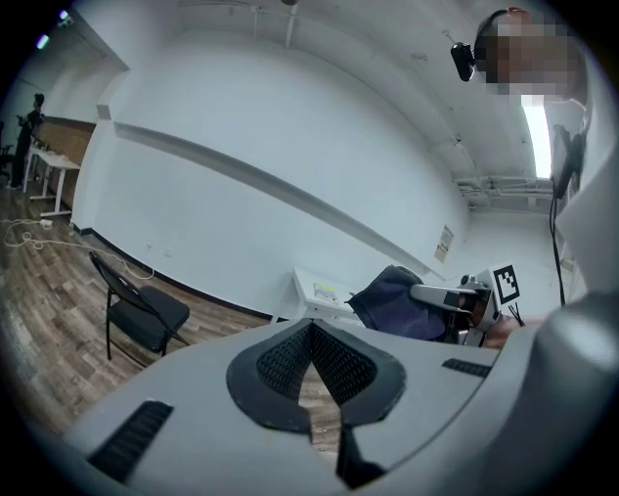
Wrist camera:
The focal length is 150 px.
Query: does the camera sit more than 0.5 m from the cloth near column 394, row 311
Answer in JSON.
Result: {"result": false}
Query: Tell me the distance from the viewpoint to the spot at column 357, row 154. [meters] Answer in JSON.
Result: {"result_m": 1.33}
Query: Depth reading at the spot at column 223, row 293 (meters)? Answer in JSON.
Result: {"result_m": 1.46}
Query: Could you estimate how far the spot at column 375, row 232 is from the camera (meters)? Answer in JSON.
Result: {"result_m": 1.56}
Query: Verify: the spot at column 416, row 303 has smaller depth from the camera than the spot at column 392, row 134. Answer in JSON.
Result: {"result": true}
